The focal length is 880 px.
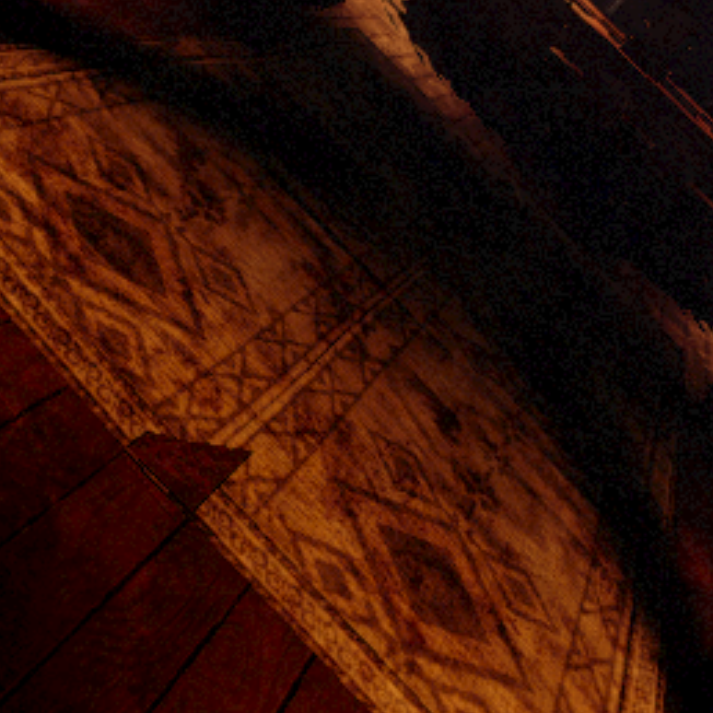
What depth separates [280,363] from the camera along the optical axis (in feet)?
10.4

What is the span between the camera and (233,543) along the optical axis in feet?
7.86

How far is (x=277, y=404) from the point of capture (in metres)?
2.98

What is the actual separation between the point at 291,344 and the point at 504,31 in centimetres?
670

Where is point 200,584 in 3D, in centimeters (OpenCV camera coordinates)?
(-41, 59, 223)

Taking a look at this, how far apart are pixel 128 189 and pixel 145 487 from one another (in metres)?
1.36

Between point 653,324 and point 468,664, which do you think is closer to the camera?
point 468,664

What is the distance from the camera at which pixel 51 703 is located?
67.1 inches

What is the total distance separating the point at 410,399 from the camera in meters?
3.68

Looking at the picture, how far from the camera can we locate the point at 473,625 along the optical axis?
297 cm

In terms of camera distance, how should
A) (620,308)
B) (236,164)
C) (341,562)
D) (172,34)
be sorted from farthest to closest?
1. (620,308)
2. (172,34)
3. (236,164)
4. (341,562)

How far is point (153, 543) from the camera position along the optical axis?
7.23 ft

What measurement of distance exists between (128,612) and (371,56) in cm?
576

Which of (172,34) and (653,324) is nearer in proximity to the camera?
(172,34)

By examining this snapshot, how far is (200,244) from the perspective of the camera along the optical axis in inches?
130

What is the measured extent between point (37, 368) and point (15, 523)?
529mm

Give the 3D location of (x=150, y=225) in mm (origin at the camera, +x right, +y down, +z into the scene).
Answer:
(-762, -477, 3156)

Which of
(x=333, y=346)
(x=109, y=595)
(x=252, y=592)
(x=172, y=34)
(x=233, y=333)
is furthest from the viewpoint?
(x=172, y=34)

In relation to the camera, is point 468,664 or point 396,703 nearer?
point 396,703

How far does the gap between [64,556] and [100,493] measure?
25 centimetres

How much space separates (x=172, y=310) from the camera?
2897 millimetres

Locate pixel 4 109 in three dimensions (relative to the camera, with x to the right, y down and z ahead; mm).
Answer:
(-1248, -878, 2965)

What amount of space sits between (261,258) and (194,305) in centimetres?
63
